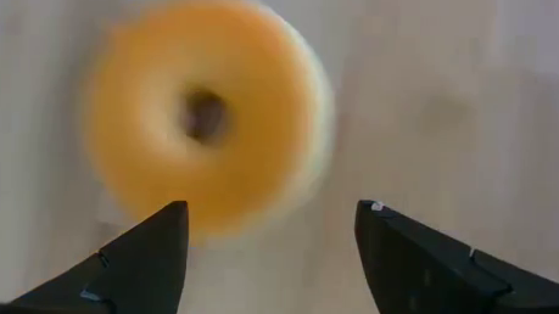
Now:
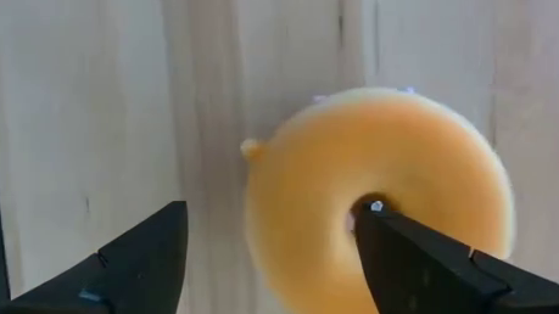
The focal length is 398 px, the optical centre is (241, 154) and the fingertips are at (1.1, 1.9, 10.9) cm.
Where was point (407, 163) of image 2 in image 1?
[234, 63]
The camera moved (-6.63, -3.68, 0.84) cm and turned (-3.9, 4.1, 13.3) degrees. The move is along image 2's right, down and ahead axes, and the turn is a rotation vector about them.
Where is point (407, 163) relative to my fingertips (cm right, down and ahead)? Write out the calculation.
In image 1: (234, 63)
Lens distortion: small
Without the rotation = (234, 63) rotated by (3.9, -4.1, -13.3) degrees = (181, 41)
Disparity in x = 181 - 407 = -226 px
Pixels from centre = 181 - 241 = -60 px
Depth = (focal length × move right - pixels from centre × move ahead) / disparity = (398 × (-6.63) - (-60) × 0.84) / (-226) = (-2638.74 - (-50.4)) / (-226) = -2588.34 / (-226) = 11.5 cm
Right of the camera = (x - centre x) × depth / focal length = (407 - 241) × 11.5 / 398 = 4.8 cm
Down from the camera = (y - centre y) × depth / focal length = (163 - 154) × 11.5 / 398 = 0.3 cm
From the fingertips = (right, down, depth) - fingertips = (4.8, 0.3, 11.5) - (1.1, 1.9, 10.9) = (3.7, -1.6, 0.6) cm
Between the fingers? maybe
